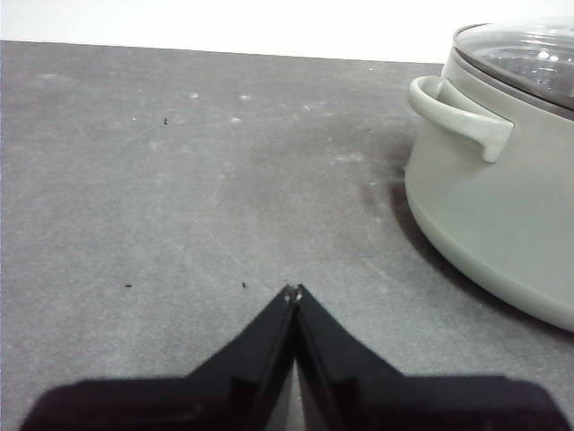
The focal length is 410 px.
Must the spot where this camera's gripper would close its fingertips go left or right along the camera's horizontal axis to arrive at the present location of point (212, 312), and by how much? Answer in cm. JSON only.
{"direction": "left", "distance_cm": 4.9}

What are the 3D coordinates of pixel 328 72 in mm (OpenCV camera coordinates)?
(56, -228, 648)

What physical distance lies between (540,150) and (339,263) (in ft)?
0.469

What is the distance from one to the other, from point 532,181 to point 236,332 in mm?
182

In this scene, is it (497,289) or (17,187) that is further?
(17,187)

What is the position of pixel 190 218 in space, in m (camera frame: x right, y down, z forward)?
(-0.080, 0.002, 0.318)

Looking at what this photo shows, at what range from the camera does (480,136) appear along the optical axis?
0.723 ft

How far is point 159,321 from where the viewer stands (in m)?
0.239

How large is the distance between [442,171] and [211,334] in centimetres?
17.7

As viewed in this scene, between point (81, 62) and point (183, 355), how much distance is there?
1.700 ft

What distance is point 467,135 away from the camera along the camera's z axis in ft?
0.729

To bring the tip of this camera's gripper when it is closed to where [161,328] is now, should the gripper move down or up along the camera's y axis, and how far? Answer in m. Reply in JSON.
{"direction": "down", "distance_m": 0.038}

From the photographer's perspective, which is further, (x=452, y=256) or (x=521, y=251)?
(x=452, y=256)

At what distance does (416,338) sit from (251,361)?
7.46 inches

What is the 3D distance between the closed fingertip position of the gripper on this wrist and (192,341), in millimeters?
121

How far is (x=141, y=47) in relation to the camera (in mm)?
660

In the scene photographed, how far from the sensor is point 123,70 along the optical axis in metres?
0.565

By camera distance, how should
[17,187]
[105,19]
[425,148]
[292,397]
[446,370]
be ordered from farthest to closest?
[105,19]
[17,187]
[425,148]
[446,370]
[292,397]

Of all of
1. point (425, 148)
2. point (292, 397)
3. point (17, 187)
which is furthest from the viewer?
point (17, 187)

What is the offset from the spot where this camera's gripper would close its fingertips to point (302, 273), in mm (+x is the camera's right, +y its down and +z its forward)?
(6, 13, 149)

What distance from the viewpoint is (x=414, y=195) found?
0.309 metres

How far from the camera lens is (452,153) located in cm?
25.3

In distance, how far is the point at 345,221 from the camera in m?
0.334

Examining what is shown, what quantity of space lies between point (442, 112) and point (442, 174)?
0.056 m

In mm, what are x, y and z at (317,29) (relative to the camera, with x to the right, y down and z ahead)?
(39, -311, 681)

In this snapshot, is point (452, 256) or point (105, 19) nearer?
point (452, 256)

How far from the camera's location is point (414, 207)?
0.310 metres
